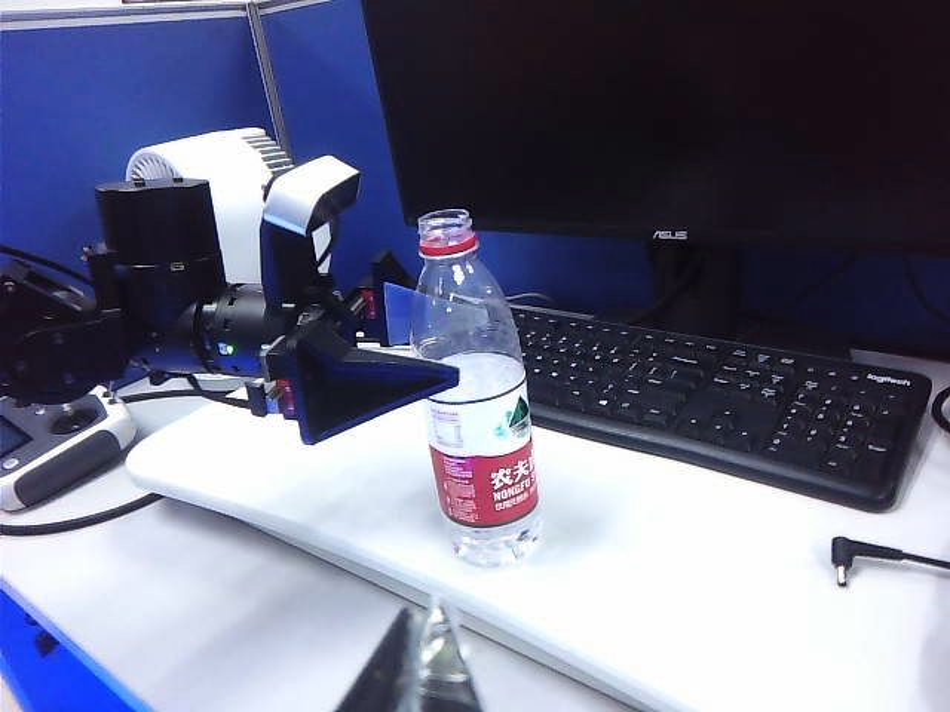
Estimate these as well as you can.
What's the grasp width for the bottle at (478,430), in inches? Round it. 2 in
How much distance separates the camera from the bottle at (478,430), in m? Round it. 0.38 m
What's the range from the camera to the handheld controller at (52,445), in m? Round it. 0.67 m
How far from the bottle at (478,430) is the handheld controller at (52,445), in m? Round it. 0.52 m
